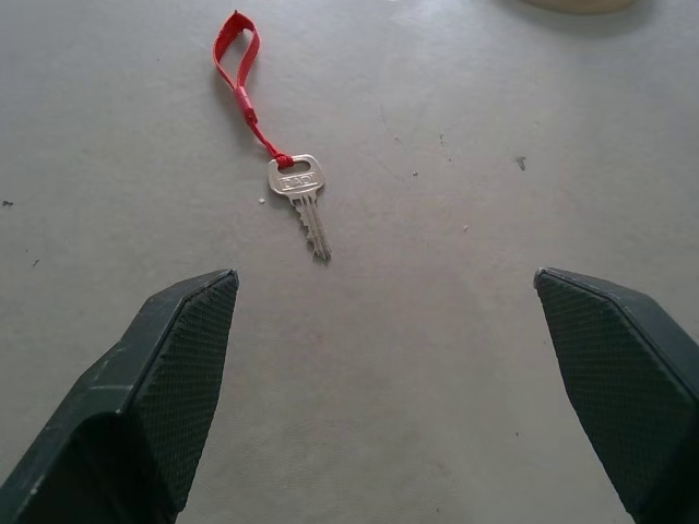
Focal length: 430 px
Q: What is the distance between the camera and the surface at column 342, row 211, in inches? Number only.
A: 7.0
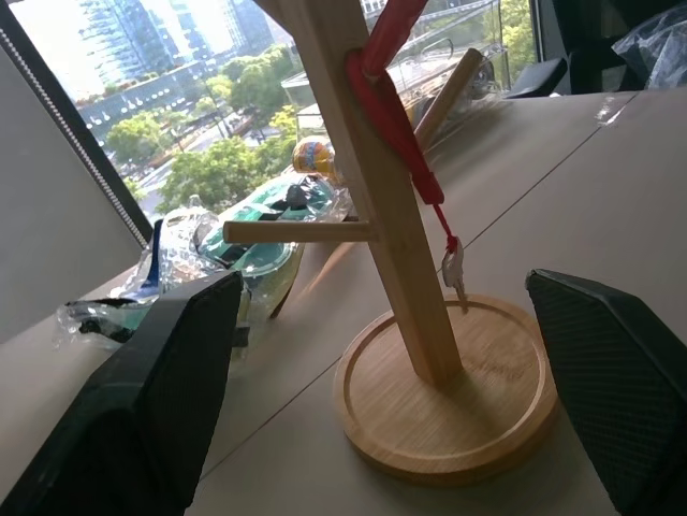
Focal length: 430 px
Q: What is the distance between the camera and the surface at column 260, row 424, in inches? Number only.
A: 10.8
